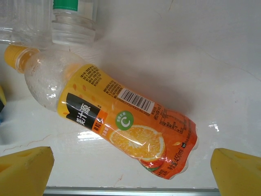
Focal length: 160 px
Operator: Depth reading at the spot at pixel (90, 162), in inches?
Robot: About 8.8 inches.
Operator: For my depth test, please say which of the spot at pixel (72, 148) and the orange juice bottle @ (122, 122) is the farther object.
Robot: That would be the spot at pixel (72, 148).
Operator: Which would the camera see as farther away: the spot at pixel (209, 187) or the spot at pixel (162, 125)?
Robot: The spot at pixel (209, 187) is more distant.
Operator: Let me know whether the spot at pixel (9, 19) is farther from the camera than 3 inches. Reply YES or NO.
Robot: YES
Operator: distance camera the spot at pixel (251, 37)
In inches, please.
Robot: It's 6.1 inches away.
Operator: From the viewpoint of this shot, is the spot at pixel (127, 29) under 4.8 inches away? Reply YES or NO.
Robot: NO
